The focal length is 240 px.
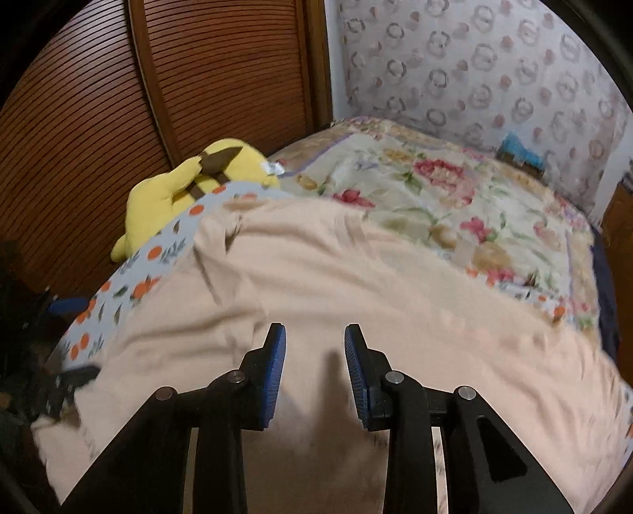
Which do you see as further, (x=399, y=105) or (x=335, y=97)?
(x=335, y=97)

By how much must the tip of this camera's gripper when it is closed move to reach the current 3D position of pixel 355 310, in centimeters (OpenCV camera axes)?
(2.1, -1.2, 1.6)

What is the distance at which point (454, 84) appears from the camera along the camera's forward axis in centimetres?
105.5

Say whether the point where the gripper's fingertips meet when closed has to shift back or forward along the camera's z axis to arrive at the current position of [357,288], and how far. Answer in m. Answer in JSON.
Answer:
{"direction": "forward", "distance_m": 0.026}

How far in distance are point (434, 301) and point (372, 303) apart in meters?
0.040

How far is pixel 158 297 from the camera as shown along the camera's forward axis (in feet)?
0.556

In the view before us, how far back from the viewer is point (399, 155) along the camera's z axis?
82.3 centimetres

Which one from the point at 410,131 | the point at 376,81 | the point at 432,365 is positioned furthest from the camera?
the point at 376,81

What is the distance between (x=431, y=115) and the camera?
132.2 cm

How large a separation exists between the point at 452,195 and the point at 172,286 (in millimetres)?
740

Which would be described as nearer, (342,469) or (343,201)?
(342,469)

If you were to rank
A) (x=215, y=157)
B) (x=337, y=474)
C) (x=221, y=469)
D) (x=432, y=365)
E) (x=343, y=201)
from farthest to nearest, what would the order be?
1. (x=343, y=201)
2. (x=215, y=157)
3. (x=432, y=365)
4. (x=337, y=474)
5. (x=221, y=469)

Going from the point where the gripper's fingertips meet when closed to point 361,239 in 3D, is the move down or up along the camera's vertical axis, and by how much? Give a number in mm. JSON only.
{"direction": "up", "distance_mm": 59}

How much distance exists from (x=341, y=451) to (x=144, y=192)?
1.593ft

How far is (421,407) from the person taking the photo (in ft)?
0.203

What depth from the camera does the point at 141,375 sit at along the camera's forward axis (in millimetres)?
129

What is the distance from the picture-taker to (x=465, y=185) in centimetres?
68.3

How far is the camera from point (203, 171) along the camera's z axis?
42.3cm

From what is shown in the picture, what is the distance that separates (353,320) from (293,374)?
4.6 cm

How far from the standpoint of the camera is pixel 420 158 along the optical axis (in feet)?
2.637

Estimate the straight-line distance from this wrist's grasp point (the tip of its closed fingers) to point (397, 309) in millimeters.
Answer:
49

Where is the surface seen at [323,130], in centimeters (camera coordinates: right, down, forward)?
(2.2, -59.4, 93.7)

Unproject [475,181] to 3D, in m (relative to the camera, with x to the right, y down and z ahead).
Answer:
(0.553, -0.308, 0.698)

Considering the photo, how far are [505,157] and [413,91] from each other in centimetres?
75.8

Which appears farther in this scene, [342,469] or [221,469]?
[342,469]

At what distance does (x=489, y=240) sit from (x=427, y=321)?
21.32 inches

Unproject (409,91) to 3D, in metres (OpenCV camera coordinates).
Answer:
(0.634, -1.227, 1.288)
